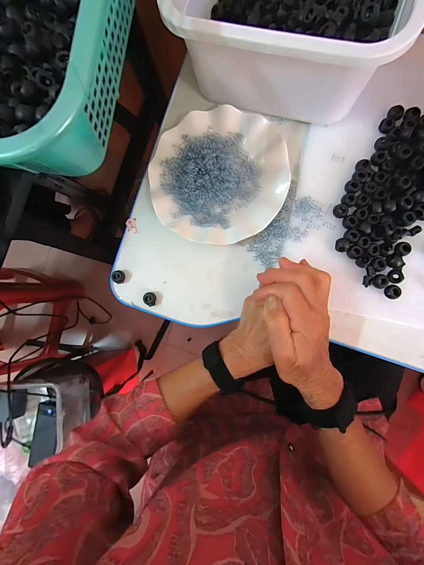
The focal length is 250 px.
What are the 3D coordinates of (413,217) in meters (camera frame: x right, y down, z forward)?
(0.242, -0.077, 0.301)

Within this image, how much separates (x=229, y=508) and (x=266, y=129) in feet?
1.404

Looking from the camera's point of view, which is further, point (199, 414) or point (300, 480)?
point (199, 414)

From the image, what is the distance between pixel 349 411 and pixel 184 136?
39.5 cm

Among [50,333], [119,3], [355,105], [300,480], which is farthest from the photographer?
[50,333]

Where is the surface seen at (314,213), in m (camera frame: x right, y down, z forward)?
(0.135, -0.091, 0.329)

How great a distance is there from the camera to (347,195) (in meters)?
0.327

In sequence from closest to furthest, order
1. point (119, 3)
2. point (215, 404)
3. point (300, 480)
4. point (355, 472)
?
point (119, 3) < point (355, 472) < point (300, 480) < point (215, 404)

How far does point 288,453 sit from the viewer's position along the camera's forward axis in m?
0.326

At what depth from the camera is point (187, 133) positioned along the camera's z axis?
1.144 ft

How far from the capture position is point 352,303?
32.6 centimetres

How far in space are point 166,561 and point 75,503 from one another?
91 mm

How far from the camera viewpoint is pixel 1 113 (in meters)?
0.218

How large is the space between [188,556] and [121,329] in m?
0.927

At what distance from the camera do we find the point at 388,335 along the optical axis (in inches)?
12.76

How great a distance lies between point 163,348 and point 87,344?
1.051 ft

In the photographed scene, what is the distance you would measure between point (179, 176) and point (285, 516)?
0.390 meters

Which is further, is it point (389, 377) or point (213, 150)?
point (389, 377)

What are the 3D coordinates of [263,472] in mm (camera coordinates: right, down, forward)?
(59, 217, 286)

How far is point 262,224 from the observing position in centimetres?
33.0

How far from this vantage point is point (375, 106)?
1.102 ft

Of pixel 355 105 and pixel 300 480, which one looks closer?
pixel 300 480

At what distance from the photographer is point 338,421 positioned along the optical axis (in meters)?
0.256
